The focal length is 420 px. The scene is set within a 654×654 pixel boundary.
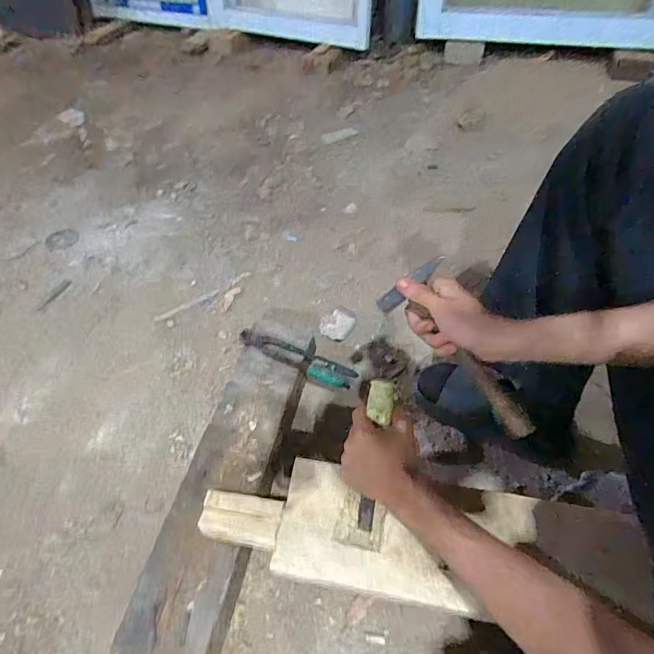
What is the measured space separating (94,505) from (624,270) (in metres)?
0.811

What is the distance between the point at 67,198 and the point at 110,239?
0.238 m

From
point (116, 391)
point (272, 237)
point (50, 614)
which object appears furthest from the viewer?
point (272, 237)

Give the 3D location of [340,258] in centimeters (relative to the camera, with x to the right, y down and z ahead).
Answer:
(3.1, -16.0, 98.7)

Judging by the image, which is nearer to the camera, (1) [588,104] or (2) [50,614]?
(2) [50,614]

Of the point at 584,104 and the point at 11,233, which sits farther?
the point at 584,104

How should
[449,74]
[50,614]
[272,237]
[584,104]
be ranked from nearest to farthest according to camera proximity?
[50,614] → [272,237] → [584,104] → [449,74]

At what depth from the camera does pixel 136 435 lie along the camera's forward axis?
755 millimetres

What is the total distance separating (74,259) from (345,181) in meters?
0.727

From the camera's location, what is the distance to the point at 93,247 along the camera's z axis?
1087 millimetres

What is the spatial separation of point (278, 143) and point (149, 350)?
2.665 ft

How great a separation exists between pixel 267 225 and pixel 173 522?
73.6 cm

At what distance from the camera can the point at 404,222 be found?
41.07 inches

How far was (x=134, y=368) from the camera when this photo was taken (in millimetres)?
848

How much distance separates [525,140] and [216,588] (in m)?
1.314

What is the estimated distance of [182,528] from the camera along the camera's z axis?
0.581m

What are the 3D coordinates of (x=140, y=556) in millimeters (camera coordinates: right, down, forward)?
(-274, 338, 625)

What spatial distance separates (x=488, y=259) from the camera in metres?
0.949

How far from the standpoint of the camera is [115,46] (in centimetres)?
203.1

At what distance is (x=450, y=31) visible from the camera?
152.8 centimetres

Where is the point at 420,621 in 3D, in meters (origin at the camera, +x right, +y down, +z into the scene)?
(0.123, 0.388, 0.558)

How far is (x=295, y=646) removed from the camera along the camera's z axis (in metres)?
0.557

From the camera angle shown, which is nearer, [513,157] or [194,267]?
[194,267]
